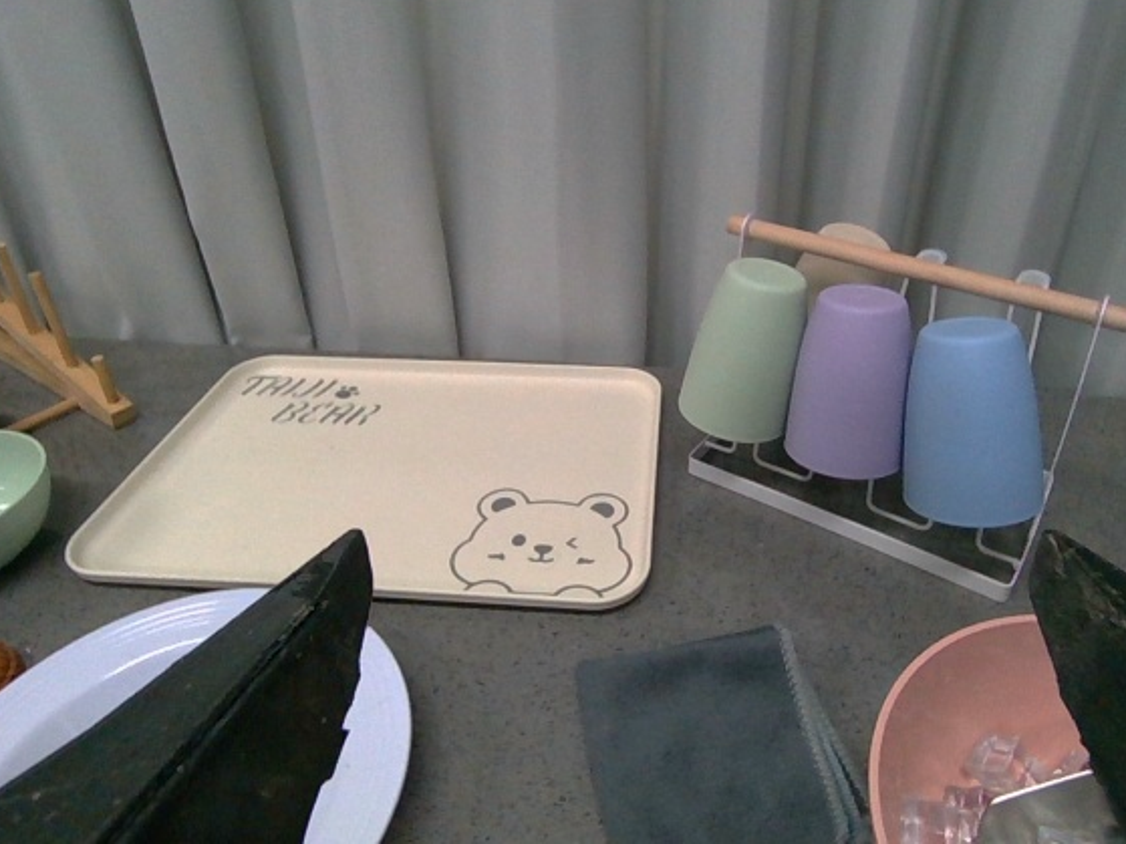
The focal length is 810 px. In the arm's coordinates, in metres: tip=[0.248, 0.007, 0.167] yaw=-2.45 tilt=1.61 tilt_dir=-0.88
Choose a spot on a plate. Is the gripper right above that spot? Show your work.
Plate: at (95, 685)
Going straight down, the gripper lands: below the picture
Offset right in the picture ≈ -0.285 m
Offset up in the picture ≈ 0.208 m
Picture right, in the arm's axes = (cos(yaw), sin(yaw)) = (cos(-2.45), sin(-2.45)) = (-0.770, -0.638)
Picture up, in the arm's axes = (-sin(yaw), cos(yaw)) = (0.638, -0.770)
Move = offset right × picture right + offset up × picture up = -0.285 × (-0.770, -0.638) + 0.208 × (0.638, -0.770) = (0.352, 0.022) m
Goal = tip + move = (0.248, 0.007) + (0.352, 0.022) = (0.600, 0.029) m
Distance to move = √(0.352² + 0.022²) = 0.353 m
Lined up (within 0.02 m)? 0.353 ≥ 0.02, so no
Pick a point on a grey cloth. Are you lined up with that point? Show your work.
Grey cloth: at (712, 742)
Going straight down, the gripper lands: below the picture
Offset right in the picture ≈ 0.030 m
Offset up in the picture ≈ 0.187 m
Picture right, in the arm's axes = (cos(yaw), sin(yaw)) = (cos(-2.45), sin(-2.45)) = (-0.770, -0.638)
Picture up, in the arm's axes = (-sin(yaw), cos(yaw)) = (0.638, -0.770)
Move = offset right × picture right + offset up × picture up = 0.030 × (-0.770, -0.638) + 0.187 × (0.638, -0.770) = (0.096, -0.163) m
Goal = tip + move = (0.248, 0.007) + (0.096, -0.163) = (0.344, -0.156) m
Distance to move = √(0.096² + (-0.163)²) = 0.189 m
Lined up (within 0.02 m)? 0.189 ≥ 0.02, so no
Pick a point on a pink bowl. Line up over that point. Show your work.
Pink bowl: at (979, 742)
Going straight down, the gripper lands: below the picture
Offset right in the picture ≈ 0.145 m
Offset up in the picture ≈ 0.160 m
Picture right, in the arm's axes = (cos(yaw), sin(yaw)) = (cos(-2.45), sin(-2.45)) = (-0.770, -0.638)
Picture up, in the arm's axes = (-sin(yaw), cos(yaw)) = (0.638, -0.770)
Move = offset right × picture right + offset up × picture up = 0.145 × (-0.770, -0.638) + 0.160 × (0.638, -0.770) = (-0.010, -0.216) m
Goal = tip + move = (0.248, 0.007) + (-0.010, -0.216) = (0.238, -0.209) m
Distance to move = √((-0.010)² + (-0.216)²) = 0.216 m
Already lined up (within 0.02 m)? 0.216 ≥ 0.02, so no
